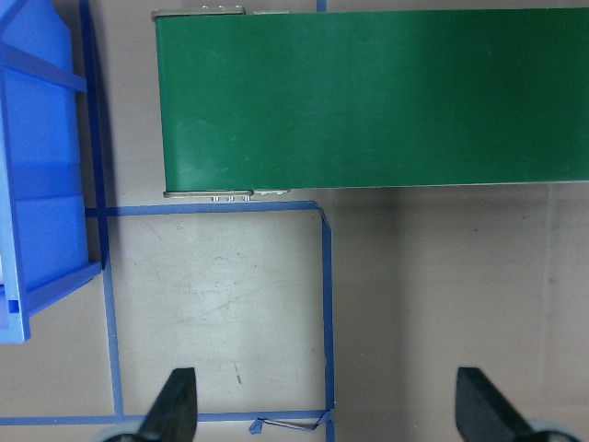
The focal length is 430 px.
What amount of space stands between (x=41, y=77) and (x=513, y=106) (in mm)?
411

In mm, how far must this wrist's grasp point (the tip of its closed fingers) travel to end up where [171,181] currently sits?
273

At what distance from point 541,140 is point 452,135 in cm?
8.1

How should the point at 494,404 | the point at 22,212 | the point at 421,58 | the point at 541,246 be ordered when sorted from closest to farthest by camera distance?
the point at 494,404 < the point at 22,212 < the point at 421,58 < the point at 541,246

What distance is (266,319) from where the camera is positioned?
47.4cm

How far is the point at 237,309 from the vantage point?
0.472m

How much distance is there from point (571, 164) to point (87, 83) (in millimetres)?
475

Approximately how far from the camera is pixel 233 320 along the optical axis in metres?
0.474

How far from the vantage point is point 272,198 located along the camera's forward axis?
1.497 ft

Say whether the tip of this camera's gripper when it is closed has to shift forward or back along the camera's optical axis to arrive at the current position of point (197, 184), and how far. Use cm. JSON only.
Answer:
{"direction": "forward", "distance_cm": 22.4}

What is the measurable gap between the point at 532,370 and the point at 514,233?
160mm

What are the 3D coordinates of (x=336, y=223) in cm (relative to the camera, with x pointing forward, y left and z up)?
(46.0, -4.2, -0.1)

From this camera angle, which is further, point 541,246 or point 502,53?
point 541,246

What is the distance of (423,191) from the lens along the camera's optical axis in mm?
456

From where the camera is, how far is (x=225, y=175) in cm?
38.3

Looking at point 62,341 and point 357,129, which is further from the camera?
point 62,341

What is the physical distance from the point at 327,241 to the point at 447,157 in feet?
0.499

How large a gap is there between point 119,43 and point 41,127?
12.3 centimetres

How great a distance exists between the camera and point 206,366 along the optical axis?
48.1 cm

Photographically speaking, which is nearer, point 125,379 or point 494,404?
point 494,404

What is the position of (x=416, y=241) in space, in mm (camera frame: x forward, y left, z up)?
(462, -129, -21)

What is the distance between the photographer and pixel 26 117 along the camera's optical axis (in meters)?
0.352

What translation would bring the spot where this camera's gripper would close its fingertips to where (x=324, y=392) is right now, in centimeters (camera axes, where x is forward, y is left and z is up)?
(32.4, -1.9, -13.6)

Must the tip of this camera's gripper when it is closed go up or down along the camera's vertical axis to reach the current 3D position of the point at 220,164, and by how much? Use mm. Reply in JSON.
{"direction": "up", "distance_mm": 110}

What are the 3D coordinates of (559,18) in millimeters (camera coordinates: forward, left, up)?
(369, -228, 177)

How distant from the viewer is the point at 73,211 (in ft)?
1.414

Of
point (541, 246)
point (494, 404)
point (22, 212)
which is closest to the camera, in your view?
point (494, 404)
